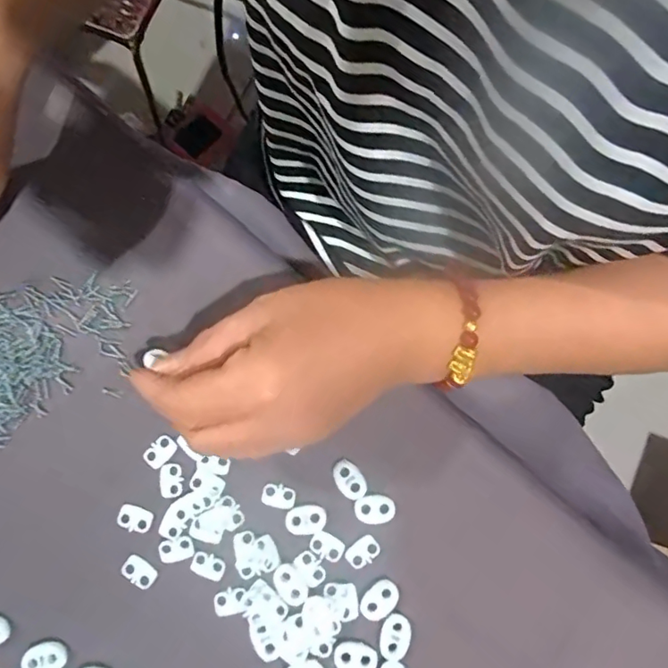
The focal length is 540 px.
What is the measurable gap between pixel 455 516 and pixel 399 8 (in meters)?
0.25

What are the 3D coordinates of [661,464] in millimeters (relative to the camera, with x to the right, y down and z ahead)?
(458, 183, 751)

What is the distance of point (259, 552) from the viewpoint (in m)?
0.29

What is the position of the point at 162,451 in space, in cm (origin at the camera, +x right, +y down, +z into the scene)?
(-9.8, 6.7, 30.6)

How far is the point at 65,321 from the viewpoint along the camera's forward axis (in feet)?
1.06

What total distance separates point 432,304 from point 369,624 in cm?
17.4

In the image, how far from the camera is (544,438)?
39.4cm

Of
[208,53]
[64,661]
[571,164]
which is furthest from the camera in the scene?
[208,53]

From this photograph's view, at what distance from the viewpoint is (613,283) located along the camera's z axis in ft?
0.92

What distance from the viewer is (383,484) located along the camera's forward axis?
0.995ft

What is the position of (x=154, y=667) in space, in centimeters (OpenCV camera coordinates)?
(-9.5, 17.6, 28.2)

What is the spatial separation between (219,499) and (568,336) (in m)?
0.21

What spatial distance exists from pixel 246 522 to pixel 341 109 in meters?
0.23

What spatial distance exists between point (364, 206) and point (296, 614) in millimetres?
234

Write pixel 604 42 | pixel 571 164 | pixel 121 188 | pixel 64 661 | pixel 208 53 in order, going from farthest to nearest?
pixel 208 53 > pixel 121 188 > pixel 64 661 > pixel 571 164 > pixel 604 42

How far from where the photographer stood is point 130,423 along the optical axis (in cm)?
30.8

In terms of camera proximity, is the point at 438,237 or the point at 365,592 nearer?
the point at 365,592

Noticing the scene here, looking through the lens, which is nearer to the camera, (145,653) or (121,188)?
(145,653)

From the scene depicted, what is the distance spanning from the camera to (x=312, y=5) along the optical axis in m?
0.23

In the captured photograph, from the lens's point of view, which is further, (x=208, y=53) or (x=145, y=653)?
(x=208, y=53)

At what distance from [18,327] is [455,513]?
10.94 inches

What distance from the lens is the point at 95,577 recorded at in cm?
29.3

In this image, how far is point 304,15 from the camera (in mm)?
238
